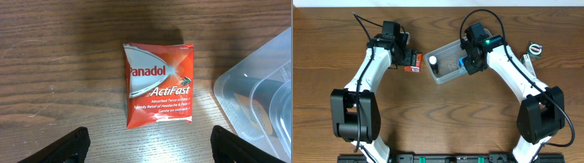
The off-center distance of the container at [254, 90] from the gripper centerline is 14.4cm right.
Measured against the claw, the red Panadol packet at [159, 83] lies right.
Along the tool axis, the red Panadol packet at [159, 83] sits beyond the tool tip by 5.5cm.
